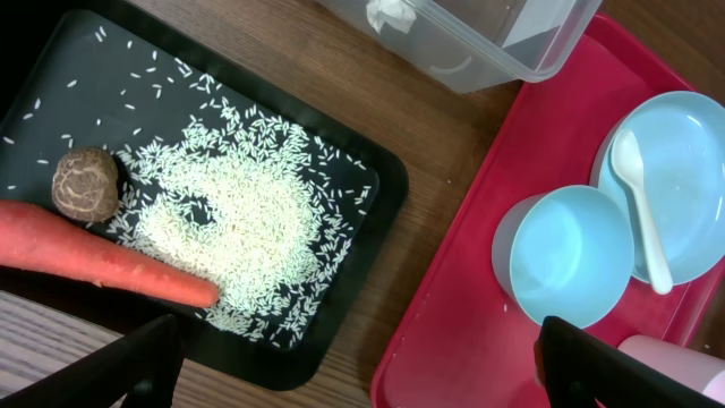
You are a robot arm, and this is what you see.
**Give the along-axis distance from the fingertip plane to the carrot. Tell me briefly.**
11.7 cm ahead.

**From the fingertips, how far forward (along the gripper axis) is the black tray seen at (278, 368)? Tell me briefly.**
12.9 cm or so.

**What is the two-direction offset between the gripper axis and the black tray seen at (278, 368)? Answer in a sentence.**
You'd move 6.6 cm left and 16.7 cm down.

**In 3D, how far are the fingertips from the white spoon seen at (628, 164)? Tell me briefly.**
35.3 cm in a straight line.

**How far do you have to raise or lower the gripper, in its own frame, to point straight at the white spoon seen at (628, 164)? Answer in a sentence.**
Go 4.3 cm down.

